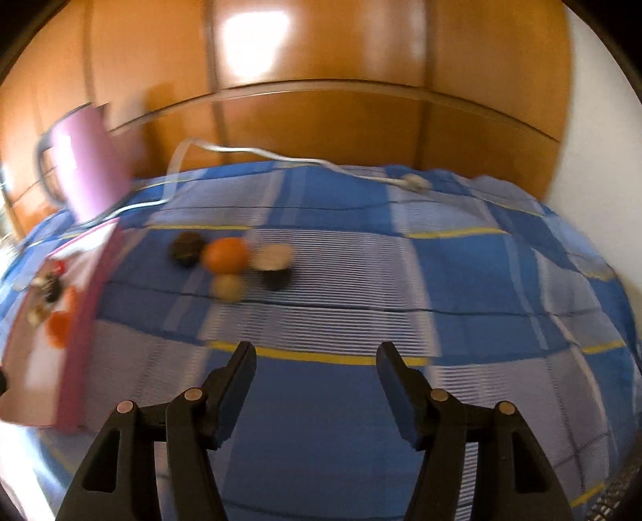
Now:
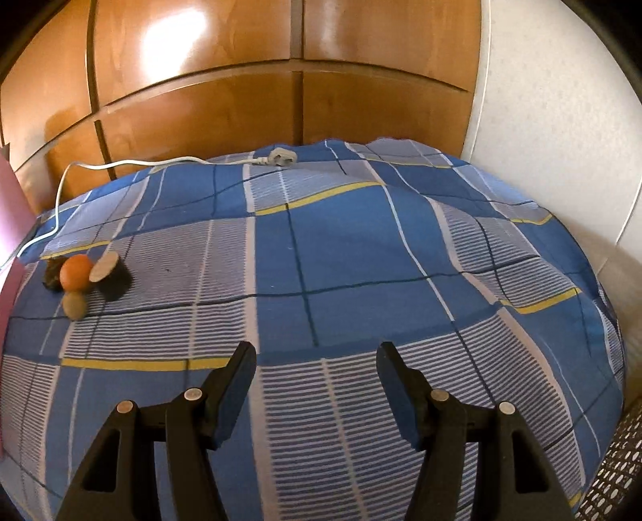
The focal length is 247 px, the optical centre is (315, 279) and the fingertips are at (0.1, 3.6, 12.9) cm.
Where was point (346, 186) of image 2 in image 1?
[479, 228]
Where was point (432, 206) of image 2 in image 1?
[535, 256]
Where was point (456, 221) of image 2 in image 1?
[550, 271]
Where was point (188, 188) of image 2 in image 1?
[332, 194]
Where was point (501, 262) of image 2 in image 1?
[575, 309]
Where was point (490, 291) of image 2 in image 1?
[568, 332]
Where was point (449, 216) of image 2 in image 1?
[548, 268]
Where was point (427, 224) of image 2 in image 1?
[533, 271]
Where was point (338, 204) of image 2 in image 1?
[475, 243]
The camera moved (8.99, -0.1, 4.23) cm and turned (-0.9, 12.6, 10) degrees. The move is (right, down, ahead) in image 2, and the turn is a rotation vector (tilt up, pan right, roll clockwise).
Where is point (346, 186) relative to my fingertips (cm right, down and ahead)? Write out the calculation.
In image 1: (479, 228)
Lens distortion: too large to triangulate
Depth ≈ 21.9 cm
Right of the camera ≈ 2.9 cm
Down from the camera ≈ -8.8 cm
Offset = (right, down, depth) - fingertips = (2.9, -8.8, 21.9) - (0.1, 3.6, 12.9) = (2.8, -12.4, 9.0) cm
Would closing now pinch that exact spot? no
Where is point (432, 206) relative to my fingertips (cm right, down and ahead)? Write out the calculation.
In image 1: (535, 256)
Lens distortion: too large to triangulate
Depth ≈ 19.8 cm
Right of the camera ≈ 10.5 cm
Down from the camera ≈ -6.6 cm
Offset = (right, down, depth) - fingertips = (10.5, -6.6, 19.8) - (0.1, 3.6, 12.9) = (10.4, -10.2, 6.9) cm
Would closing now pinch that exact spot? no
